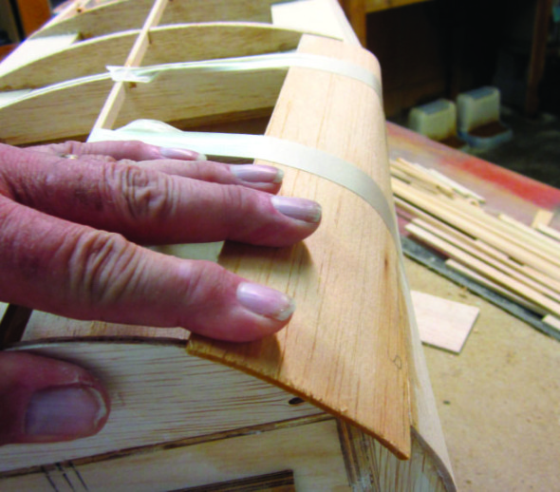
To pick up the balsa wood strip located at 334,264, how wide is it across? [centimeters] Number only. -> 5.8
